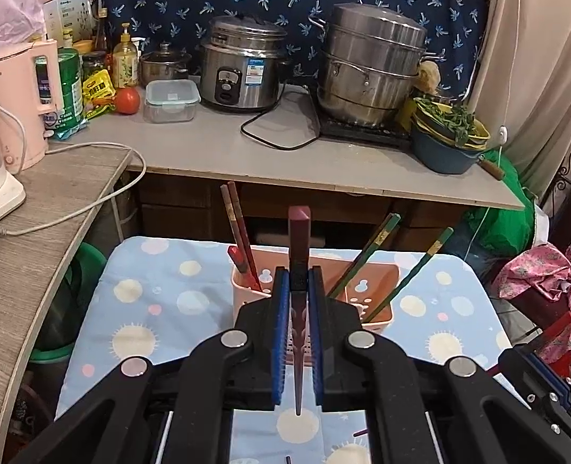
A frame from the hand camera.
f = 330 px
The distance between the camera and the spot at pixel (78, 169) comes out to 0.54 m.
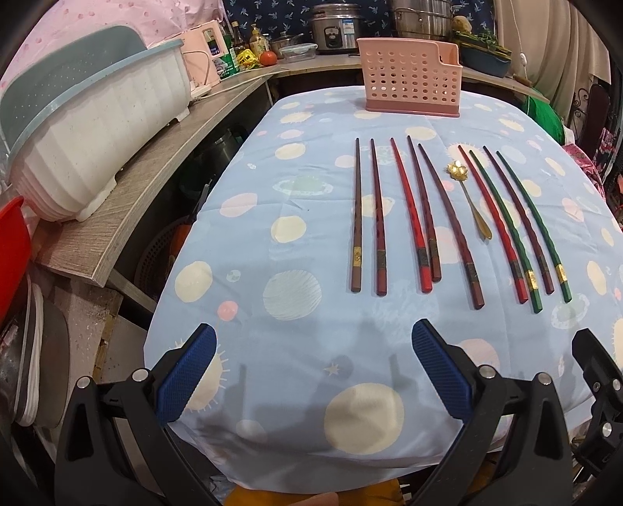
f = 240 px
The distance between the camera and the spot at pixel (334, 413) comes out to 0.13 m.
